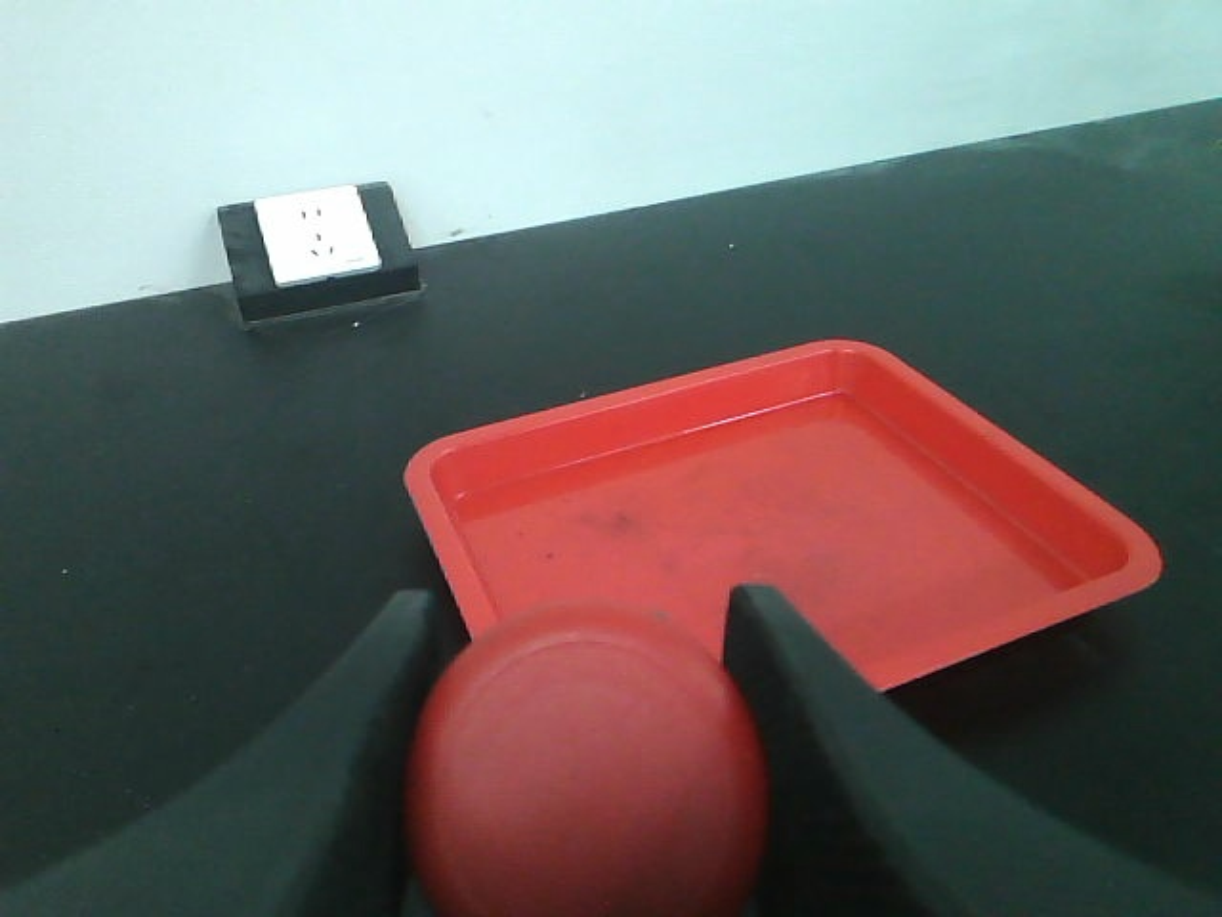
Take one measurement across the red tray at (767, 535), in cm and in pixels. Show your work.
Real span ≈ 32.9 cm
Endpoints: (463, 613), (1051, 464)
Span in the image = sqrt((1051 - 463)^2 + (613 - 464)^2) = 607 px
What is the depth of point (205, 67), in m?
0.748
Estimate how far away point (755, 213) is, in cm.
92.9
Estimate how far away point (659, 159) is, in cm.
94.2
